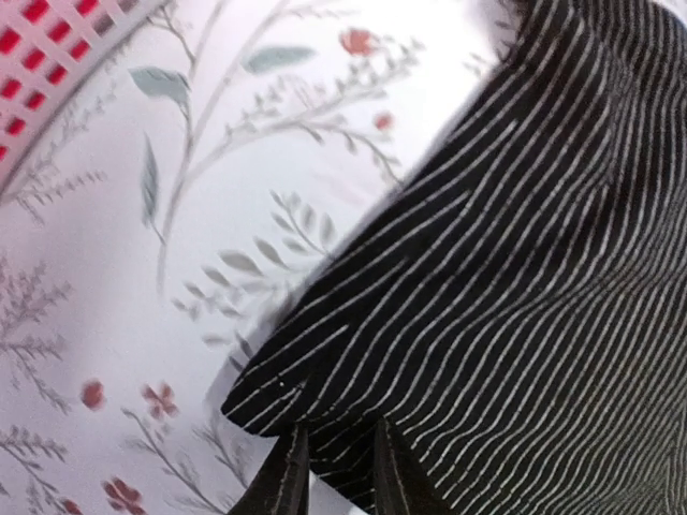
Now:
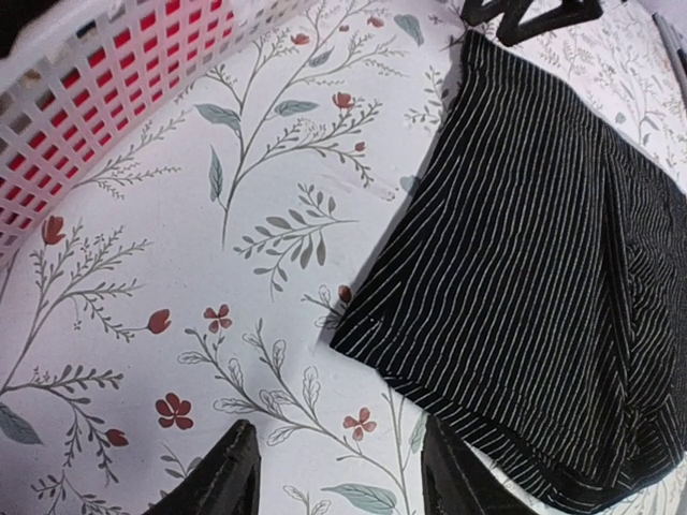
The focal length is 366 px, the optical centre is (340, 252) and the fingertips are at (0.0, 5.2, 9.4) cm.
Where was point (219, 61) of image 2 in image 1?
[168, 1]
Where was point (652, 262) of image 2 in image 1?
out of view
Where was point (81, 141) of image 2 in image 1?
out of view
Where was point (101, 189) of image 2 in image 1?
[22, 210]
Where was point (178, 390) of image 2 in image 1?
[125, 476]
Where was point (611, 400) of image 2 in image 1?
out of view
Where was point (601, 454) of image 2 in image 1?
out of view
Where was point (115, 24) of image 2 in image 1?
out of view
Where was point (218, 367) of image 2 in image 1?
[166, 461]
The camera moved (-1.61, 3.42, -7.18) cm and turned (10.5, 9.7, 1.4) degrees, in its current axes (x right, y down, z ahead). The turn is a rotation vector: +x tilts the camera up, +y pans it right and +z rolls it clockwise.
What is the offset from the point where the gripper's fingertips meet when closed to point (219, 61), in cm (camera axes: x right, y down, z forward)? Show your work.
Match in image 1: (168, 1)
Lens distortion: too large to triangulate
Depth by eye ≈ 16.8 cm
Right of the camera ≈ -6.4 cm
Down from the camera ≈ -10.1 cm
From the fingertips = (right, down, depth) - fingertips = (-6.4, -10.1, 16.8) - (0.0, 5.2, 9.4) = (-6.4, -15.3, 7.4) cm
Between the fingers? no
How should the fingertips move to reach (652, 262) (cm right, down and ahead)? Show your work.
Match in image 1: out of view, so can't triangulate
Depth by eye ≈ 19.0 cm
Right of the camera ≈ 21.6 cm
Down from the camera ≈ 0.7 cm
From the fingertips = (right, down, depth) - fingertips = (21.6, 0.7, 19.0) - (0.0, 5.2, 9.4) = (21.6, -4.5, 9.6) cm
Between the fingers? no
